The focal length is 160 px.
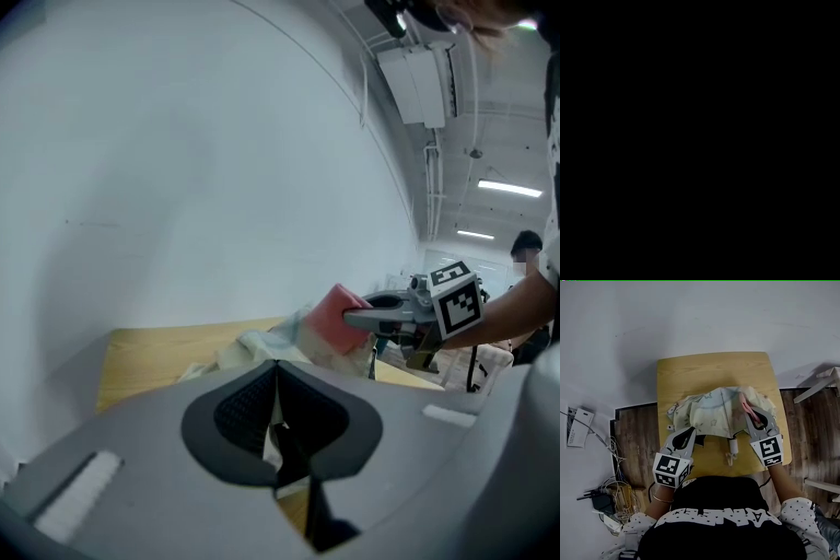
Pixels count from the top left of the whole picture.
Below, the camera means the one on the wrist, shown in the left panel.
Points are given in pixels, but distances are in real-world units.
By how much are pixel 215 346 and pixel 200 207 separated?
1.191 feet

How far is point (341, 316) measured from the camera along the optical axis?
25.1 centimetres

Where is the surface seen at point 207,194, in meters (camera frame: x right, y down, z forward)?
(-0.192, -0.229, 0.393)

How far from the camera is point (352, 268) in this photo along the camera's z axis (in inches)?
40.13

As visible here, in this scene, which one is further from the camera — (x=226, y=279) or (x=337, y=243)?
(x=337, y=243)

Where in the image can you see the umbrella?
(264, 348)

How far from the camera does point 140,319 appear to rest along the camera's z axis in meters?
0.34

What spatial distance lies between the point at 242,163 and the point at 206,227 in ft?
0.75

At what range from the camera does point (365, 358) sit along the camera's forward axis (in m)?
0.28

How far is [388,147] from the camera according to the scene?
1.25m

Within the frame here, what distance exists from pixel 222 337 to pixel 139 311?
0.23 metres

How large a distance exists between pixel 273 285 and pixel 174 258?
350 mm

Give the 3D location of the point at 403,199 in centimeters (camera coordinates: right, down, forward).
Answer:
(165.9, -107.4, 179.8)

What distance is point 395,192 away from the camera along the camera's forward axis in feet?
4.94

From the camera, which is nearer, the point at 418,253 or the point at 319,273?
the point at 319,273

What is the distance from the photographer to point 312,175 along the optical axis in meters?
0.63

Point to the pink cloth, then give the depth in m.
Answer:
(338, 319), 0.255 m

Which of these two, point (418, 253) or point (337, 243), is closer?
point (337, 243)

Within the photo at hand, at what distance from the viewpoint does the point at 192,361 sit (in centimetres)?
30.0
